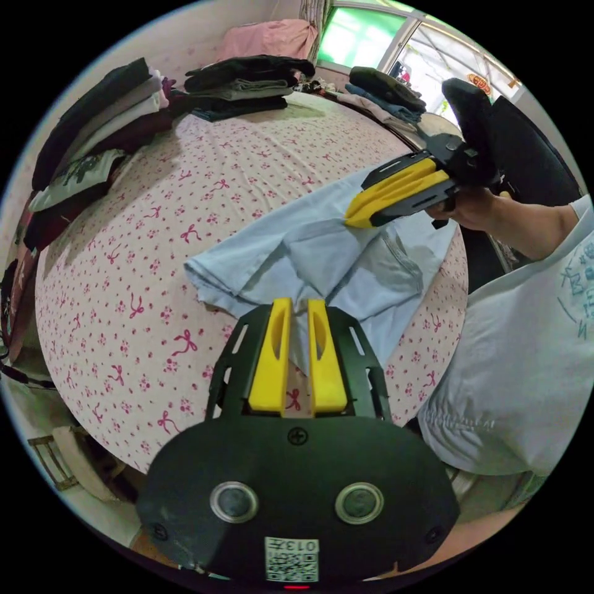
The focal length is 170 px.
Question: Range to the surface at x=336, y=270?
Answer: 185 millimetres.

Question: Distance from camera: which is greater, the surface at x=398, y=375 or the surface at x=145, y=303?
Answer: The surface at x=398, y=375.

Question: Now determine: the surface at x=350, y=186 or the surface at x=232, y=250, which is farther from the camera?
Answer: The surface at x=350, y=186.

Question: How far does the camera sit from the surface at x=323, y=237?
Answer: 186 millimetres.

